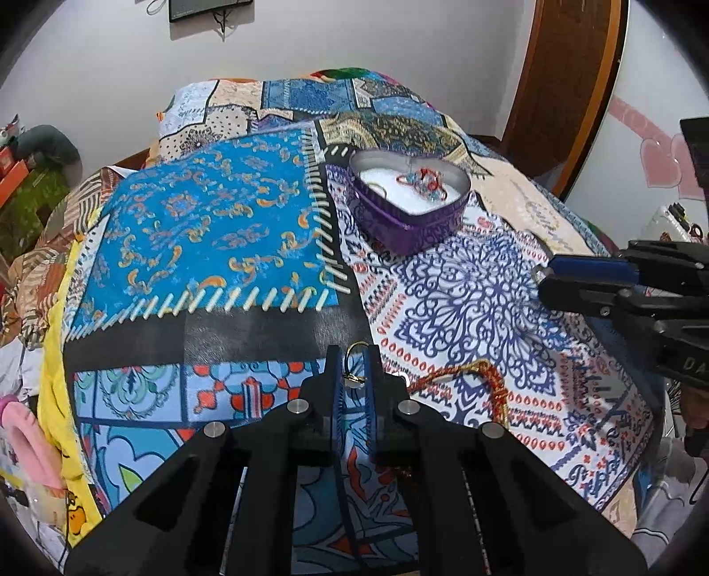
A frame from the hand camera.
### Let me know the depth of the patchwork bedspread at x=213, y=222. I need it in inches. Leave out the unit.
6.8

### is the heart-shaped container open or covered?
it's open at the top, with some jewelry-like items inside.

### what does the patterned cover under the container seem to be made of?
fabric

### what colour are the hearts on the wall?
pink

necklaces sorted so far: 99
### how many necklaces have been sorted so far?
99 necklaces

